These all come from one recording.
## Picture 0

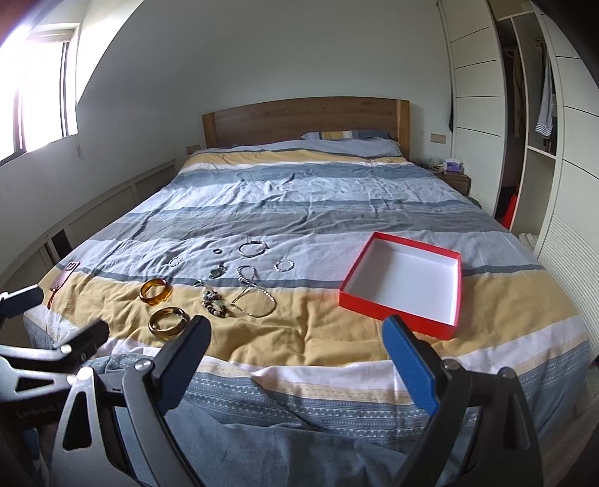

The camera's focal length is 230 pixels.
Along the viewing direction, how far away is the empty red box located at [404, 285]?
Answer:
40.6 cm
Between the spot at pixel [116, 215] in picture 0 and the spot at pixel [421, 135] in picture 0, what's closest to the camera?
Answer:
The spot at pixel [116, 215] in picture 0
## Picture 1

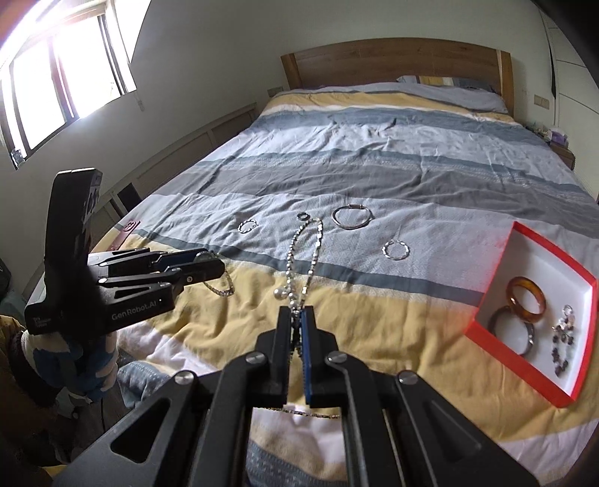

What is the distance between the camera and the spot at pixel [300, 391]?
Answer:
21.2 cm
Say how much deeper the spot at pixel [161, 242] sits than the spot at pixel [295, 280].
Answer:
18.0 cm
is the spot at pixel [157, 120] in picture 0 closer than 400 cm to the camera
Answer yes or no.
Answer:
Yes
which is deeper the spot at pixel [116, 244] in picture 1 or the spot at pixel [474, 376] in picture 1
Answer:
The spot at pixel [116, 244] in picture 1
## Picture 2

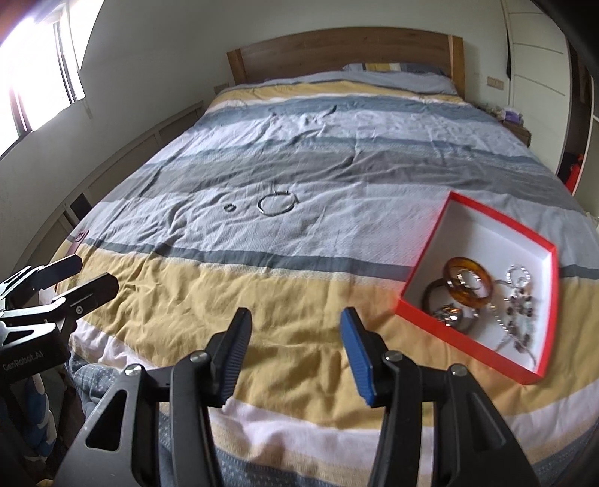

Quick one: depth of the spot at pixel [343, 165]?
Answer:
45.9 cm
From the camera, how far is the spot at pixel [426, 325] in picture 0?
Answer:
29.8 cm
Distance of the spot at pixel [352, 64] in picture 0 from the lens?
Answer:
143.9 cm
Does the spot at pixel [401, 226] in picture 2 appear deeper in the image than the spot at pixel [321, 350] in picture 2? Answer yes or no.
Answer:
Yes
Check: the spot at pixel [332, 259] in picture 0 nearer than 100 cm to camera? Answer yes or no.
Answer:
Yes
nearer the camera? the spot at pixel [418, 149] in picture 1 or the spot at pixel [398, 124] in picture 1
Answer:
The spot at pixel [418, 149] in picture 1
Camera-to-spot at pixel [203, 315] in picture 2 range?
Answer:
26.2 cm
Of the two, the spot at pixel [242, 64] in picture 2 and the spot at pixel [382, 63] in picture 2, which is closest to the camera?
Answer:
The spot at pixel [382, 63] in picture 2
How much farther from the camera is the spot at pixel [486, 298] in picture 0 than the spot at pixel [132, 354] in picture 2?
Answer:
9.1 cm
